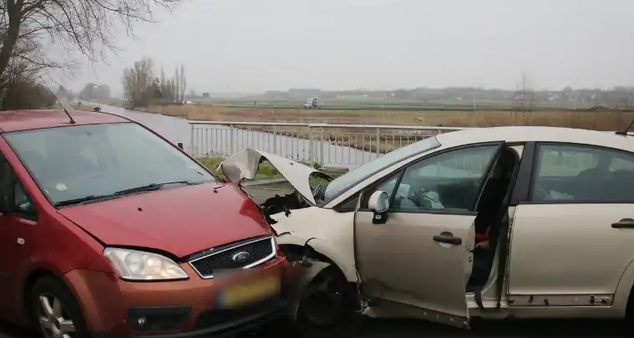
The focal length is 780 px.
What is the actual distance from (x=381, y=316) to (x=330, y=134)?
11.5 meters

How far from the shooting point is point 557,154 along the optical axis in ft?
18.9

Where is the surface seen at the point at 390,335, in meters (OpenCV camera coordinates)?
(0.56, 1.27, 5.92)

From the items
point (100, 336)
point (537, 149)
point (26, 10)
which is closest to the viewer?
point (100, 336)

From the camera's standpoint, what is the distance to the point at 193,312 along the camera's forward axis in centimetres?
478

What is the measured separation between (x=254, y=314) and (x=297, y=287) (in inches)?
25.0

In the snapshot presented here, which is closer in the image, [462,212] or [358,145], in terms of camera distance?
[462,212]

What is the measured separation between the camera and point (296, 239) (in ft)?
19.2

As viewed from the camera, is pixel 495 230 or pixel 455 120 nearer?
pixel 495 230

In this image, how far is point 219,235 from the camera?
5.10 meters

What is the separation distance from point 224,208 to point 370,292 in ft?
4.16

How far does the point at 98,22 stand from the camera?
31.1 meters

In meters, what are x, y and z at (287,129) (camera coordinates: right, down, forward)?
(-0.66, -0.89, 17.81)

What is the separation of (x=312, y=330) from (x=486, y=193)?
5.54 feet

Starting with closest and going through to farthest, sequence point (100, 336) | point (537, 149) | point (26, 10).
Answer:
point (100, 336), point (537, 149), point (26, 10)

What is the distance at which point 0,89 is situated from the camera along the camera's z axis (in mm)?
30843

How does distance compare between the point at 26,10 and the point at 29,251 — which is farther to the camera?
the point at 26,10

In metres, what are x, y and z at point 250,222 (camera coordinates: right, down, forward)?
(-0.47, 0.37, 5.43)

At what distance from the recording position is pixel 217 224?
5.22 metres

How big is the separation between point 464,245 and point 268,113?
59.8 feet

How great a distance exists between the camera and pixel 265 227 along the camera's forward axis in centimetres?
549

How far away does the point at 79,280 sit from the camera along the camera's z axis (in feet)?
16.0

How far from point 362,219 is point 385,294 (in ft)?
1.90
